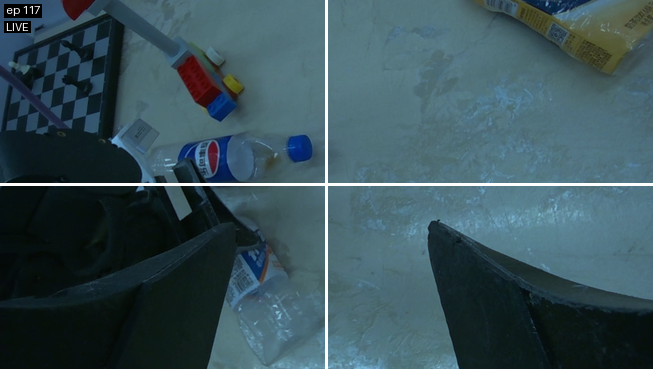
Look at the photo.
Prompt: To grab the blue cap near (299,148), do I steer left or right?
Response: Left

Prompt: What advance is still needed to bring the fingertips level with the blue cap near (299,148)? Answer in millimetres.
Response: 204 millimeters

